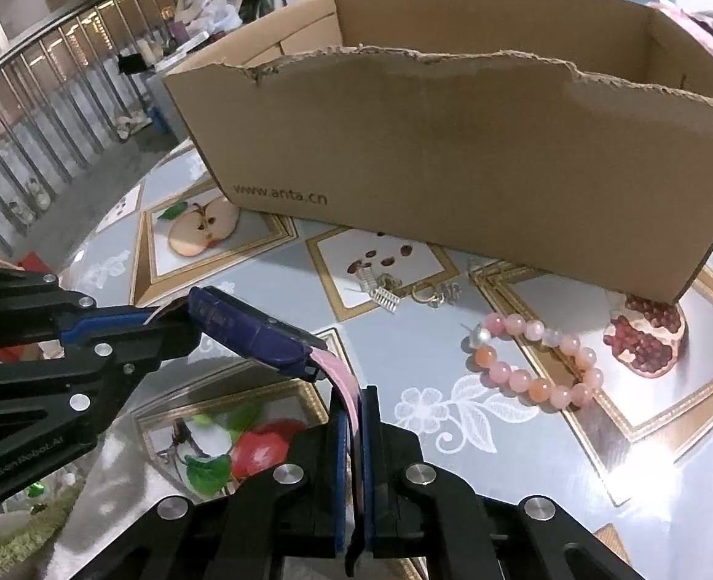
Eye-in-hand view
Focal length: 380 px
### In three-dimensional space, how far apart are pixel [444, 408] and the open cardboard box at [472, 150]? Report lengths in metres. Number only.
0.106

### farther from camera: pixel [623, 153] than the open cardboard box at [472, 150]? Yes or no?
No

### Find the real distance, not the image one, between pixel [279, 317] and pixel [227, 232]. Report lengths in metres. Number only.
0.094

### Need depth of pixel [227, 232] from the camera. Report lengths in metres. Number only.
0.254

